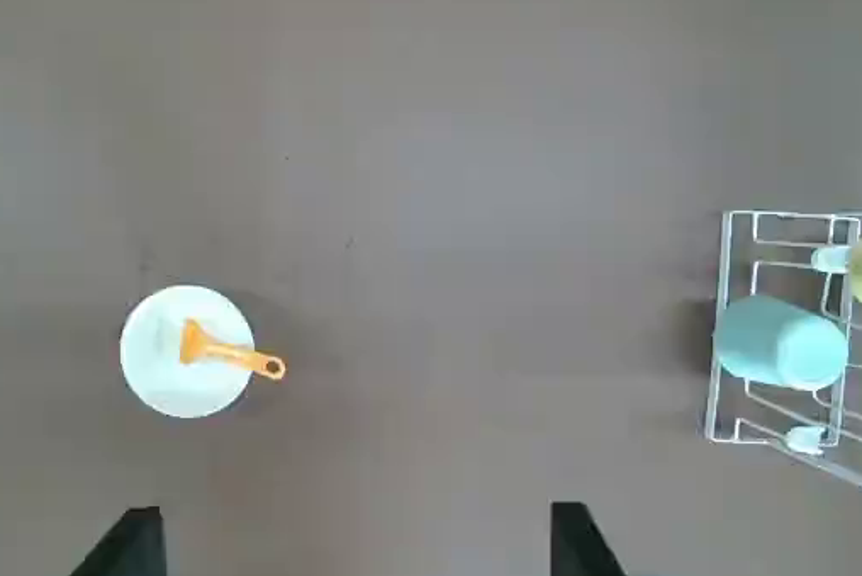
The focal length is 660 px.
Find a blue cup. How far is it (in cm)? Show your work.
Position in the image: (772, 342)
Edge pixels: (715, 329), (846, 356)
Size in the image = √((846 - 715)² + (356 - 329)²) = 134 px
Real size ≈ 11.6 cm
Distance = focal length × real size / size in the image = 660 × 11.6 / 134 = 57.1 cm
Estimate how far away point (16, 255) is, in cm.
62.1
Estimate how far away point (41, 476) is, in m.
0.635
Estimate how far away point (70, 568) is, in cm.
64.1
